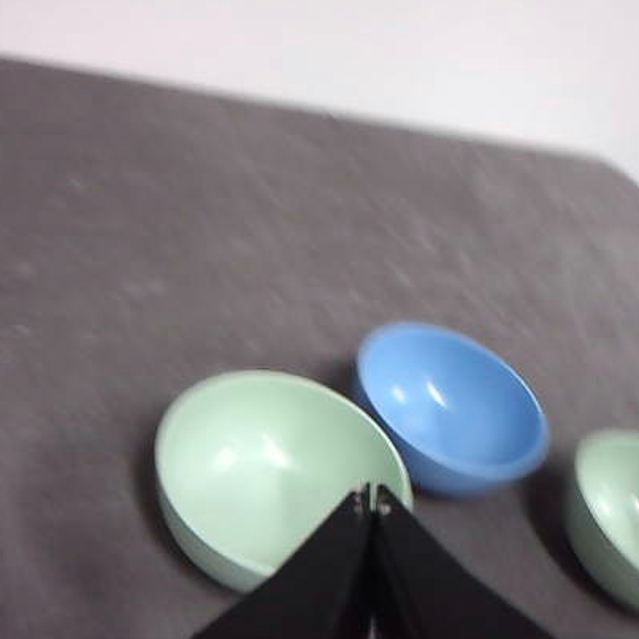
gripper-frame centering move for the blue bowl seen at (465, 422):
7.0 centimetres to the right, 15.3 centimetres down
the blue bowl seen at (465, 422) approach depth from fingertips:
36.4 centimetres
